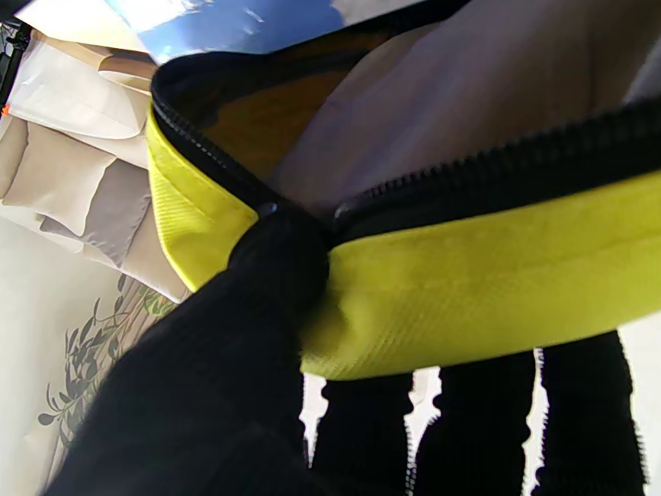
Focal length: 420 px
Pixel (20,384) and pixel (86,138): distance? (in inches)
20.0 inches

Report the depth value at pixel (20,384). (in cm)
84.1 centimetres

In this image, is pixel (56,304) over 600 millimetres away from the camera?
yes

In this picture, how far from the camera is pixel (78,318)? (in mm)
830 millimetres

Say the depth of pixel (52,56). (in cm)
97.9 centimetres

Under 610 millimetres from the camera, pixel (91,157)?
no

